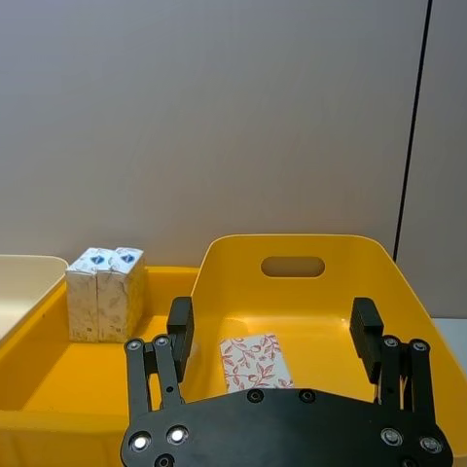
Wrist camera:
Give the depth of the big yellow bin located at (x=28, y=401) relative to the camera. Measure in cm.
About 38.0 centimetres from the camera.

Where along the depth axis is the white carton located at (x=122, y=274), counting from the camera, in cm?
Depth: 42.2 centimetres.

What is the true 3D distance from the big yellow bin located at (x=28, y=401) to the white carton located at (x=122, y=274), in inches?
6.0 inches or so.

